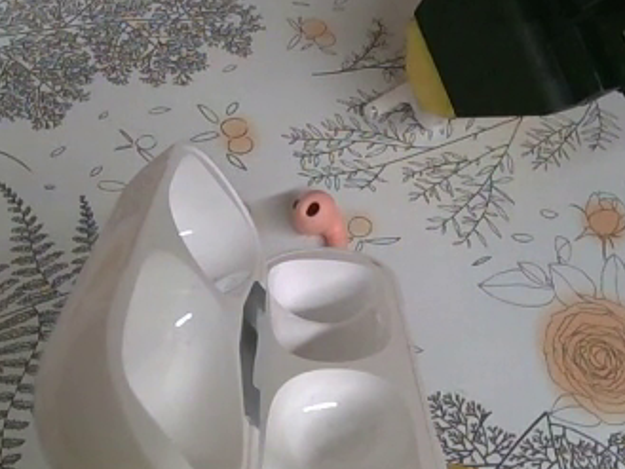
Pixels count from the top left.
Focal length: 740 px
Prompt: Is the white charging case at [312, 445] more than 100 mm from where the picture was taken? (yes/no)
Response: no

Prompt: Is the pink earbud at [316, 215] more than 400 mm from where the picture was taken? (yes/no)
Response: no

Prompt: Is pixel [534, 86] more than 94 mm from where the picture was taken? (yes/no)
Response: yes

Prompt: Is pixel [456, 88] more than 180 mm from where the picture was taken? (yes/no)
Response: yes

